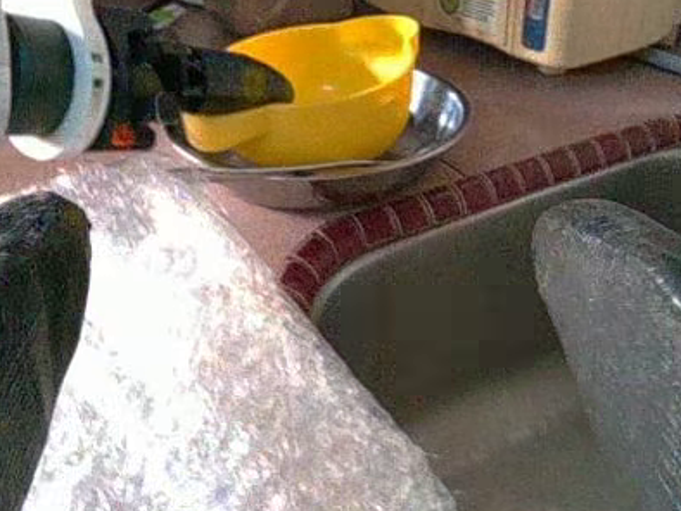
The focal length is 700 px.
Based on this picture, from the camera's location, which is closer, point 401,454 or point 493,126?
point 401,454

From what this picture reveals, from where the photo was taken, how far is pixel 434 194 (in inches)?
13.82

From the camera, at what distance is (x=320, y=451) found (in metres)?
0.175

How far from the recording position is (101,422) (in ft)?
0.616

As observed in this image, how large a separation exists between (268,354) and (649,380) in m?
0.132

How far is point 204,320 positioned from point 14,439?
0.140 m

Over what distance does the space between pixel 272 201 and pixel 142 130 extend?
0.072 metres

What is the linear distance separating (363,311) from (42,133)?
166 mm

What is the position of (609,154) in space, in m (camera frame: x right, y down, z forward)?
(0.147, -0.056, 0.390)

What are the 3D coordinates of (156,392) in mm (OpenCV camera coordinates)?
(-51, 38, 192)

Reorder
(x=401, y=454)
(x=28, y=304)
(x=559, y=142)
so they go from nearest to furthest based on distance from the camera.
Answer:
(x=28, y=304) → (x=401, y=454) → (x=559, y=142)

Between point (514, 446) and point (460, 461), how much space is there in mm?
33

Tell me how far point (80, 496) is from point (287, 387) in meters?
0.058

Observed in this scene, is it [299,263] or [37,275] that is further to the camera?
[299,263]

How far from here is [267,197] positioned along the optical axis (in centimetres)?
32.6

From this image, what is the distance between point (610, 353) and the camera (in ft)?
0.279

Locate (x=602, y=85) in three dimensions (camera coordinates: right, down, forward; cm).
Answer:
(16.6, -10.9, 44.6)

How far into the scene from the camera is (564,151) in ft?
1.258

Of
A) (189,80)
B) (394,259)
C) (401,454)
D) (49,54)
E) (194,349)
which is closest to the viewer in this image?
(401,454)

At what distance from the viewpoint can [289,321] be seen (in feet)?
0.697

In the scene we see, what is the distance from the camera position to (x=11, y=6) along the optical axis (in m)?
0.259

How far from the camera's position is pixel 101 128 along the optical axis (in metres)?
0.261

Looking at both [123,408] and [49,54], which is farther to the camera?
[49,54]
